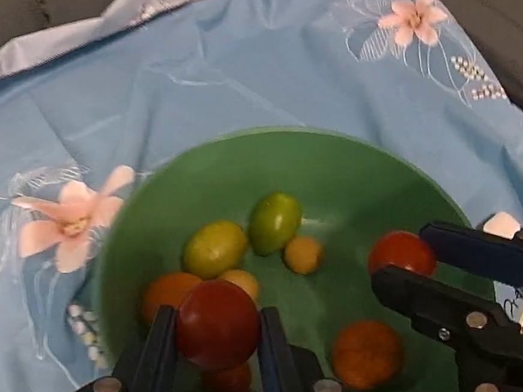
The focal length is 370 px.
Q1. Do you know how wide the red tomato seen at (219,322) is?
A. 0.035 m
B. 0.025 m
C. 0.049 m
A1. B

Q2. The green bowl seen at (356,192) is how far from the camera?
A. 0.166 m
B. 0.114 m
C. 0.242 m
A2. C

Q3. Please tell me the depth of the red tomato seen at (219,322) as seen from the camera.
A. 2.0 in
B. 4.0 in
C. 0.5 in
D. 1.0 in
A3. B

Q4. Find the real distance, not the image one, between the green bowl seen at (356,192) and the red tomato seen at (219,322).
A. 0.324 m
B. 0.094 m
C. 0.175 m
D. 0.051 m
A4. C

